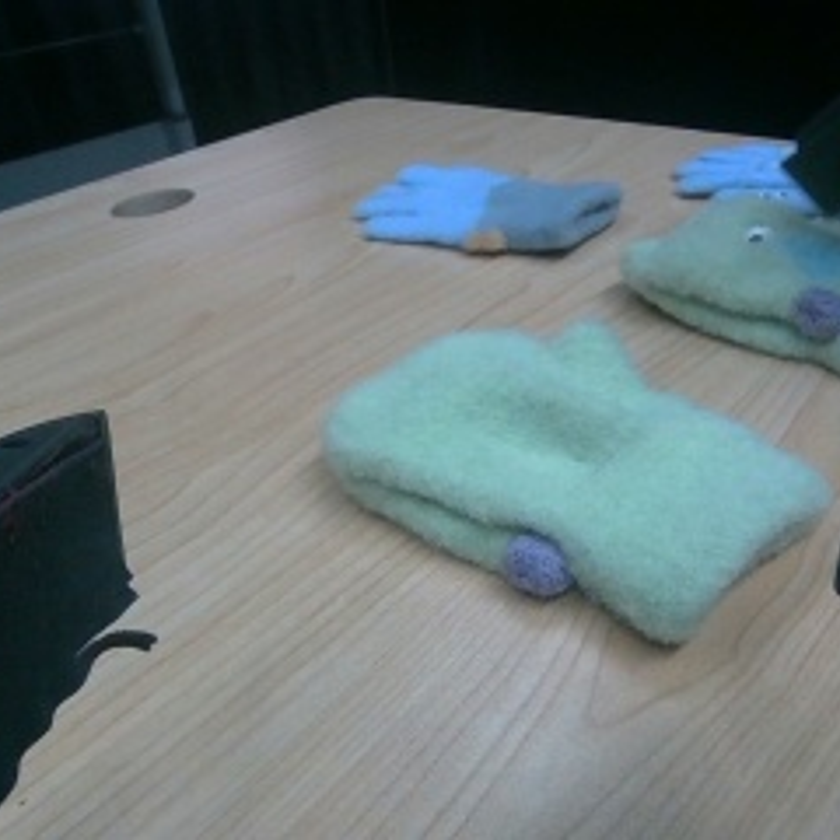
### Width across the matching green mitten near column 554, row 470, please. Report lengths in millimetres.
approximately 102 millimetres

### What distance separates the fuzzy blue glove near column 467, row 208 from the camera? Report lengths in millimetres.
approximately 353 millimetres

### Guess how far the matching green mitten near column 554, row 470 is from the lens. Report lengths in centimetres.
approximately 17.8 centimetres

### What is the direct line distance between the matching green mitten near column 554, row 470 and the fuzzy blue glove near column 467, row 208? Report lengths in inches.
approximately 8.2 inches

